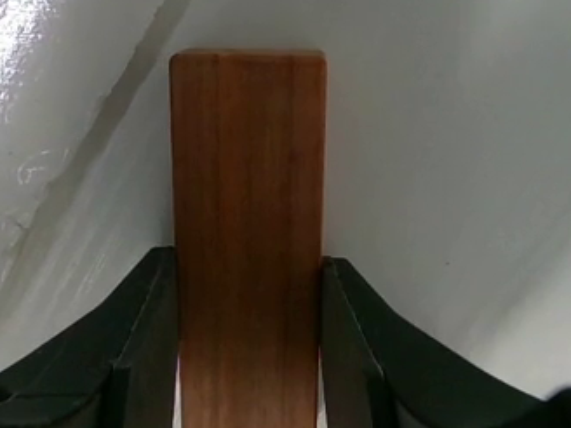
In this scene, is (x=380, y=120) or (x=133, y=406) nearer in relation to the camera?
(x=133, y=406)

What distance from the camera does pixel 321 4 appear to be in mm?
133

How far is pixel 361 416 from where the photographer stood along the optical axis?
9.0cm

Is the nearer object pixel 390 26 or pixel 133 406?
pixel 133 406

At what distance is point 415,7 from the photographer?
5.20 inches

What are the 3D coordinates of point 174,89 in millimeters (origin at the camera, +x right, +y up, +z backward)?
(-21, 24, -128)

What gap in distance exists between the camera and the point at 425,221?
14.6 cm

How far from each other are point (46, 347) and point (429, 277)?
3.36 inches

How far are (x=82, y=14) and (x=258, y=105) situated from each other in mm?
39

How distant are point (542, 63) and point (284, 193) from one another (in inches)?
2.24

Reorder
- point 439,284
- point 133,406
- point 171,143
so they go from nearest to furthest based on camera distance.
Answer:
point 133,406 < point 171,143 < point 439,284

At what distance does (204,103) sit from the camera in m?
0.128

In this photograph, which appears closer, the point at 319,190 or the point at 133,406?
the point at 133,406

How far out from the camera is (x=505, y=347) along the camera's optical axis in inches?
6.10

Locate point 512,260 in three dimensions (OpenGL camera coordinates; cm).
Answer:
(4.8, -1.0, -14.8)

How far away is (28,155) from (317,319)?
0.069 m

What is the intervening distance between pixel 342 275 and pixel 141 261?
4.1 centimetres

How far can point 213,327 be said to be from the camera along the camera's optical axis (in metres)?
0.142

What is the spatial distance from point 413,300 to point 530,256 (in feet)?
0.086

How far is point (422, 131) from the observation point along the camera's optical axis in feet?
0.459

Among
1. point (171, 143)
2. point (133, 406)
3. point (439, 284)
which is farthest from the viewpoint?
point (439, 284)

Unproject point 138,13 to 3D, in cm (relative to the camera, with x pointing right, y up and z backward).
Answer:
(-2.9, 3.9, -13.1)

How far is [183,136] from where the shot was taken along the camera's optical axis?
130 mm
